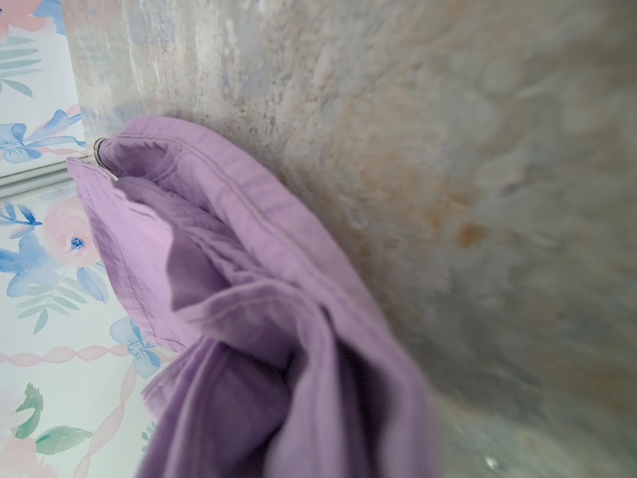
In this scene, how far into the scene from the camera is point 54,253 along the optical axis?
0.489 metres

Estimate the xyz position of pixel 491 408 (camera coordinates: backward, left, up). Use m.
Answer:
(-0.070, -0.041, -0.038)

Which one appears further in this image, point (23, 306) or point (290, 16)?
point (23, 306)

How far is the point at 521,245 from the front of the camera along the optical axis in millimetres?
53

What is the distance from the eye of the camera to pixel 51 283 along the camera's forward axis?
48.0cm

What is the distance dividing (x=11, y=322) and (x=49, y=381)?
126mm

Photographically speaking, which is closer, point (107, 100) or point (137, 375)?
point (107, 100)

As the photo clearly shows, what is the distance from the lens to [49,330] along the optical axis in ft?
1.526

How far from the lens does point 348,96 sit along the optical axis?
0.210 feet

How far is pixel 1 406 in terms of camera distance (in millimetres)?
407

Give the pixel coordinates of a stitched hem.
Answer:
(266,217)

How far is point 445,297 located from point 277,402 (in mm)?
51

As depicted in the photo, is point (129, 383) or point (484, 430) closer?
point (484, 430)

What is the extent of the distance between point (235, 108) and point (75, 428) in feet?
2.306

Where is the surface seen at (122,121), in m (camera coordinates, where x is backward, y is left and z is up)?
(-0.205, 0.164, 0.092)

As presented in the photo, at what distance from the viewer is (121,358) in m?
0.537

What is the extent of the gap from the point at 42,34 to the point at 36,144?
0.250 metres

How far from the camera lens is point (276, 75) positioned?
2.99 inches
